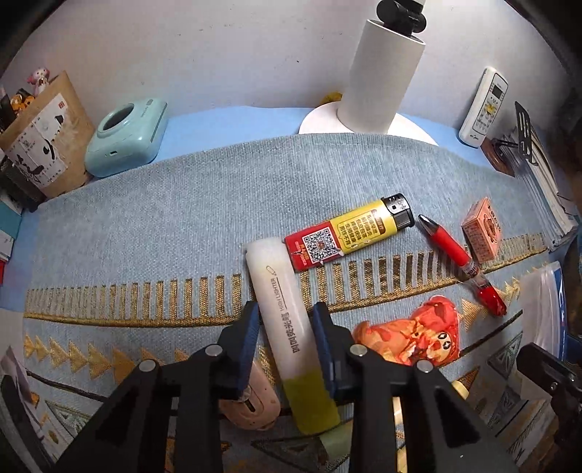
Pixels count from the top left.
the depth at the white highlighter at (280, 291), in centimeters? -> Approx. 11.8 cm.
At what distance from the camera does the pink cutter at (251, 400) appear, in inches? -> Approx. 4.0 in.
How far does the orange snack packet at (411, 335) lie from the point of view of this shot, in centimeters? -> Approx. 11.4 cm.
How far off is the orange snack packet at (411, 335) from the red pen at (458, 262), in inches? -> Approx. 2.6 in.
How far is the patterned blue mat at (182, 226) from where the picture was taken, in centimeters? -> Approx. 14.3 cm.
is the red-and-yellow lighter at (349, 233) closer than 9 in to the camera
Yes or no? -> Yes.
